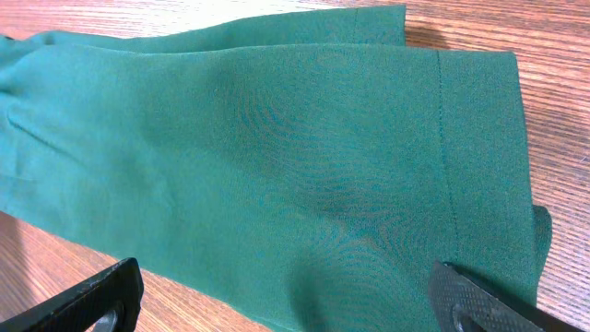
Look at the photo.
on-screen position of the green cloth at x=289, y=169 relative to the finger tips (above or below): above
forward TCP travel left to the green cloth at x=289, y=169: 63 mm
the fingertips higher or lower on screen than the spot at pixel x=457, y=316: higher
